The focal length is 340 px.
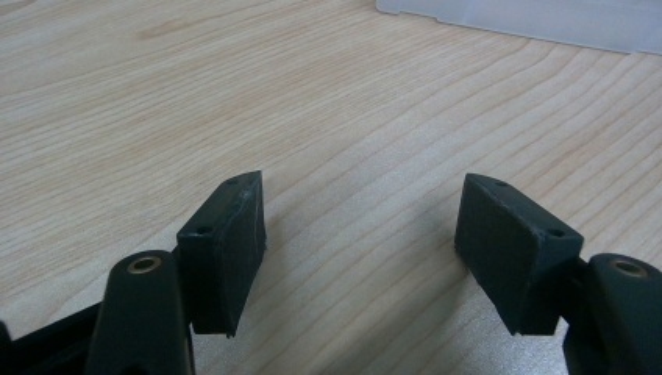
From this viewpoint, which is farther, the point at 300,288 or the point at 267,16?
the point at 267,16

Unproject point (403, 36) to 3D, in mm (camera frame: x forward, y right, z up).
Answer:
(154, 33, 69)

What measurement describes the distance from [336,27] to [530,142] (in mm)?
98

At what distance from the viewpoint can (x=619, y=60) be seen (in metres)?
0.15

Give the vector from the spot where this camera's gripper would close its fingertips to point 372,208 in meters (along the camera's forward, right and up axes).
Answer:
(0.000, 0.004, 0.001)

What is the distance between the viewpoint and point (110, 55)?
0.15 m

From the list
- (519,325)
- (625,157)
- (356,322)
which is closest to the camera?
(519,325)

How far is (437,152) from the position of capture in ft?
0.41

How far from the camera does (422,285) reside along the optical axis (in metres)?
0.10

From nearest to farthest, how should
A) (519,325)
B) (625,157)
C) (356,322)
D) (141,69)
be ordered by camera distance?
(519,325) < (356,322) < (625,157) < (141,69)

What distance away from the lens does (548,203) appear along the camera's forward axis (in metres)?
0.11

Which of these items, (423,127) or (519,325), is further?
(423,127)

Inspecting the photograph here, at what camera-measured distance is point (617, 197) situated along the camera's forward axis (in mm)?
115

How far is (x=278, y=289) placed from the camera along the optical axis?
0.10 meters

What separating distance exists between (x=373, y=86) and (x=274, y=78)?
42 mm

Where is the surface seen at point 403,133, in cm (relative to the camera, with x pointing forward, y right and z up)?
(12.8, 2.7, 2.1)

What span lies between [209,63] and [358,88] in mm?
65

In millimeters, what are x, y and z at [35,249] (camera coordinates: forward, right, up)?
(107, -94, -20)

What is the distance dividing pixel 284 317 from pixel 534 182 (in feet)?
0.31

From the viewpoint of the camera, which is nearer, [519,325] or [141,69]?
[519,325]

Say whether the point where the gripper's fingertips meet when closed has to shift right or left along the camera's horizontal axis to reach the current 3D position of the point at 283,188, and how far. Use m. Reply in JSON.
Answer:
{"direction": "left", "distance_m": 0.026}

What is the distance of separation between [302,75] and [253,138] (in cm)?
3.7

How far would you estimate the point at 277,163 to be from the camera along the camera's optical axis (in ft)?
0.40

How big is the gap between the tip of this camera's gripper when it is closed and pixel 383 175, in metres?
0.02

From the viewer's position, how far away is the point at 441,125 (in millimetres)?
130

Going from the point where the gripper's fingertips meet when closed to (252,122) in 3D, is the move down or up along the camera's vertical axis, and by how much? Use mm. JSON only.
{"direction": "up", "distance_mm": 33}

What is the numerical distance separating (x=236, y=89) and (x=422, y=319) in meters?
0.11
